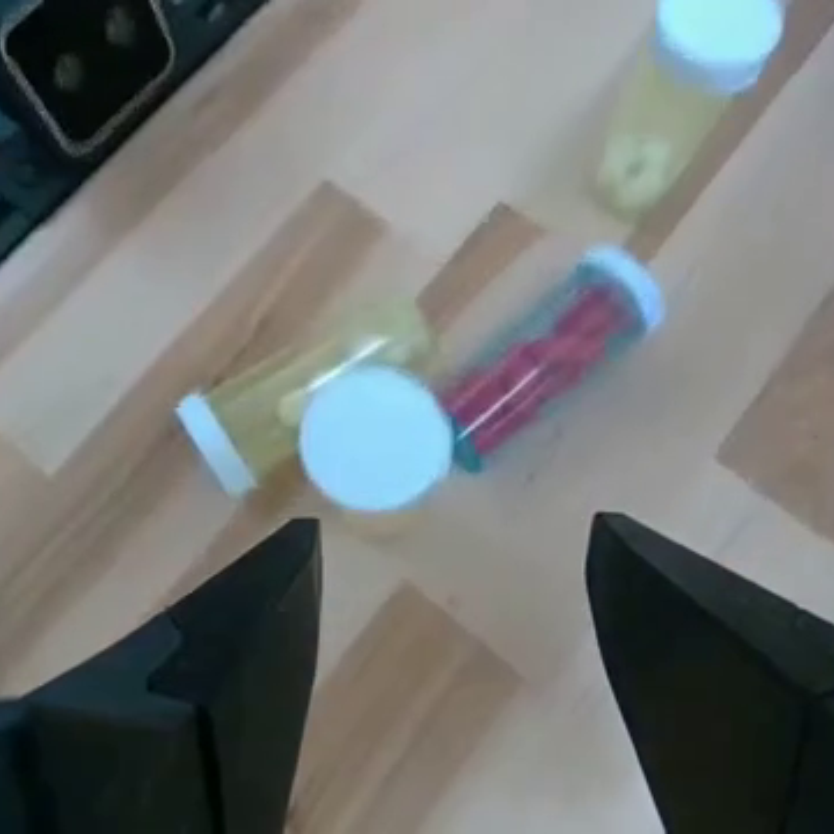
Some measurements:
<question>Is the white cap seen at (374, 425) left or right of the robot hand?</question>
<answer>left</answer>
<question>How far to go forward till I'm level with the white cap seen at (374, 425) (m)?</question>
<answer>0.029 metres</answer>
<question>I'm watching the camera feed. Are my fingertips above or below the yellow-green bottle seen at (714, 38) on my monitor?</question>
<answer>below</answer>
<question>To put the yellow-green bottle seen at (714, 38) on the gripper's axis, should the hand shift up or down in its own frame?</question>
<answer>up</answer>
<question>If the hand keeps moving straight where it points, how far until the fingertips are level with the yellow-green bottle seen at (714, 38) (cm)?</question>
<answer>7.6 centimetres</answer>
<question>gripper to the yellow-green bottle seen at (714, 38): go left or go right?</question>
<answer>right</answer>
